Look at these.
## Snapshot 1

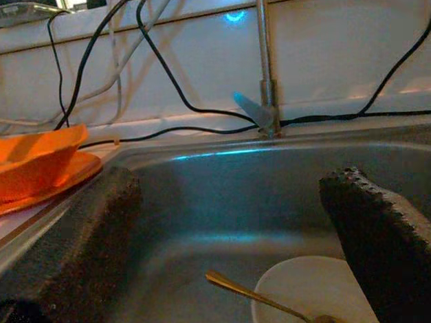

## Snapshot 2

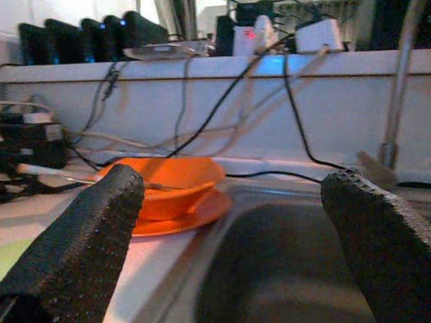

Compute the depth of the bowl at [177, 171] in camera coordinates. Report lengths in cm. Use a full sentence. From where the picture was taken, the bowl at [177, 171] is about 46.2 cm away.
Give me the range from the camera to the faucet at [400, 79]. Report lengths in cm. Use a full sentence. The faucet at [400, 79] lies at roughly 40.3 cm from the camera.
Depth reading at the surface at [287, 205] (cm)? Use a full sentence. The camera sees the surface at [287, 205] at a depth of 45.0 cm.
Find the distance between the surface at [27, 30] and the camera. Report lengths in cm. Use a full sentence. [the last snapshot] From the lens, the surface at [27, 30] is about 66.5 cm away.
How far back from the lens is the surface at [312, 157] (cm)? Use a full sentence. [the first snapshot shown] The surface at [312, 157] lies at roughly 38.9 cm from the camera.
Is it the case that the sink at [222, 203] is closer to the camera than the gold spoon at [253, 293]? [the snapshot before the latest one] nope
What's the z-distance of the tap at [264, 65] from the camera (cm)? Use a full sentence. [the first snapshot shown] From the lens, the tap at [264, 65] is about 40.0 cm away.
